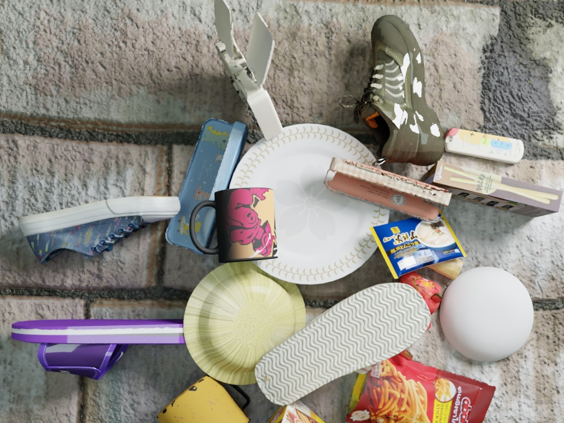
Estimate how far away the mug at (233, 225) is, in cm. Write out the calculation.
Edge pixels: (189, 225), (275, 225)
Actual size parallel to the image plane ≈ 12.1 cm
Size in pixels = 275 - 189 = 86 px
Focal length ≈ 570 px
Distance = focal length × actual size / size in pixels = 570 × 12.1 / 86 = 80.2 cm
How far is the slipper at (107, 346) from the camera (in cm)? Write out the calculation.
Edge pixels: (12, 338), (184, 338)
Actual size parallel to the image plane ≈ 25.0 cm
Size in pixels = 184 - 12 = 172 px
Distance = focal length × actual size / size in pixels = 570 × 25.0 / 172 = 82.8 cm
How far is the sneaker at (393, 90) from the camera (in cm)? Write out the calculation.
Edge pixels: (382, 16), (422, 165)
Actual size parallel to the image plane ≈ 23.4 cm
Size in pixels = √((422 - 382)² + (165 - 16)²) = 154 px
Distance = focal length × actual size / size in pixels = 570 × 23.4 / 154 = 86.6 cm
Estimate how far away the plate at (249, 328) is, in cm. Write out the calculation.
Edge pixels: (291, 283), (210, 376)
Actual size parallel to the image plane ≈ 18.0 cm
Size in pixels = √((291 - 210)² + (376 - 283)²) = 123 px
Distance = focal length × actual size / size in pixels = 570 × 18.0 / 123 = 83.4 cm
